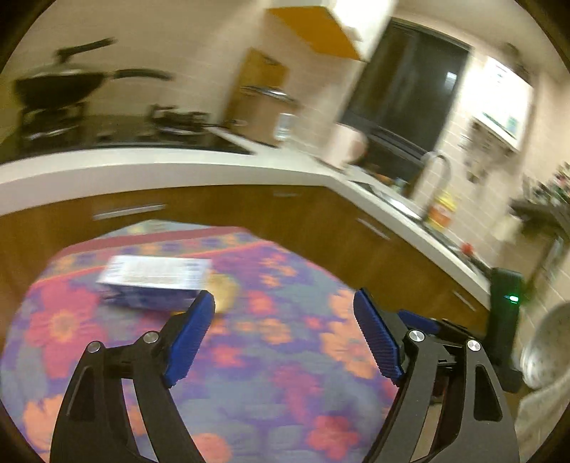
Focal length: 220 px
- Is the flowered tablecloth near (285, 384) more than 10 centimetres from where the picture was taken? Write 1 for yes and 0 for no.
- 1
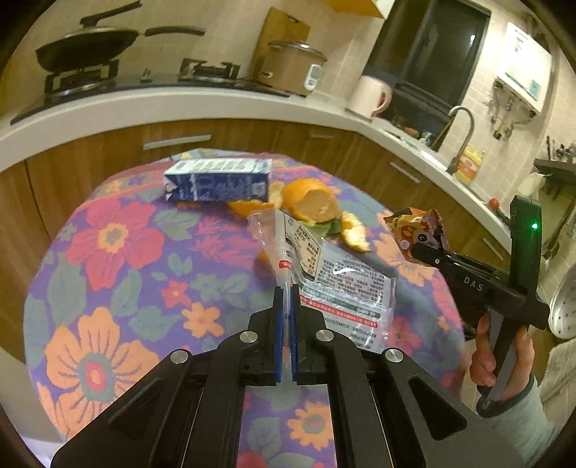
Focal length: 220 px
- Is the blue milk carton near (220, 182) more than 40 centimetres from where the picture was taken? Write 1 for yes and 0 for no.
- 0
